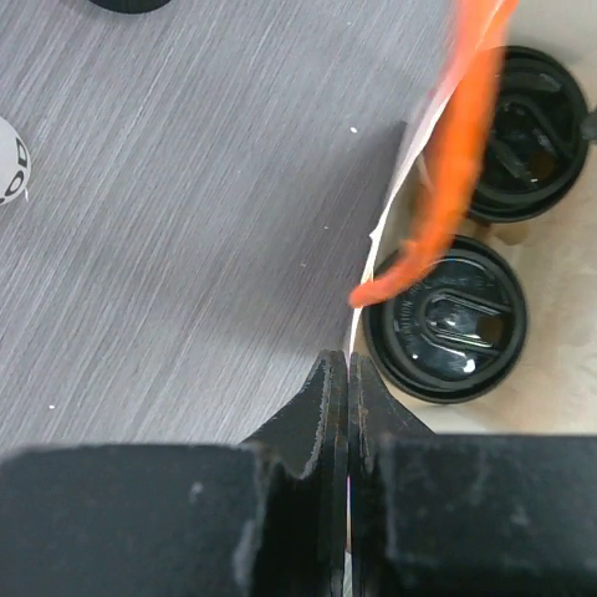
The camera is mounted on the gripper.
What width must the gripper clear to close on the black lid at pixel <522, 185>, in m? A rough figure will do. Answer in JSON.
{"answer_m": 0.05}
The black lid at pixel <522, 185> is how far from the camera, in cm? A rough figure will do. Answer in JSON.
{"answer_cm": 26}
